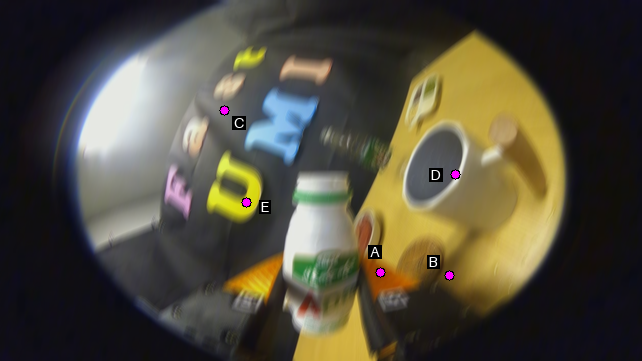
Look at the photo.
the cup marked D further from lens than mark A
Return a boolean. false
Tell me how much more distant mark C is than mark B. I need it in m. about 0.711 m
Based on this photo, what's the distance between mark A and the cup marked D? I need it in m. about 0.087 m
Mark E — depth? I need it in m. about 0.774 m
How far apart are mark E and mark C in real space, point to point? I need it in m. about 0.646 m
